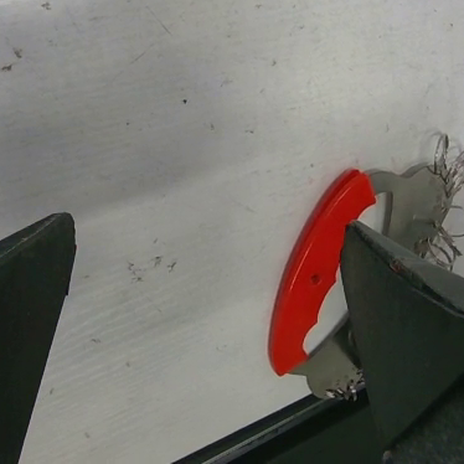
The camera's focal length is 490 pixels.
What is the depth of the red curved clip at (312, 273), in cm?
26.5
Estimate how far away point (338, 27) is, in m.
0.225
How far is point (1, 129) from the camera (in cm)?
17.8
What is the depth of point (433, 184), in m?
0.280
